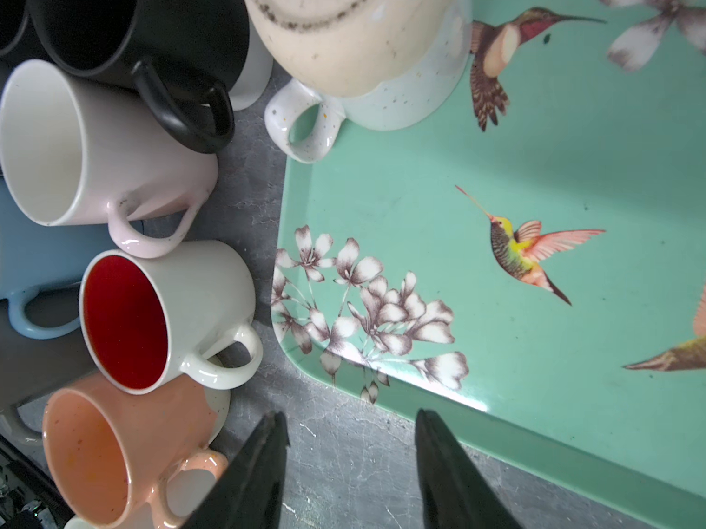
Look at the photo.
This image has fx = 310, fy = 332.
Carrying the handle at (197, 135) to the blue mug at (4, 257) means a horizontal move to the left in the frame.
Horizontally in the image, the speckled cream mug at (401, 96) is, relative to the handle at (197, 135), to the right.
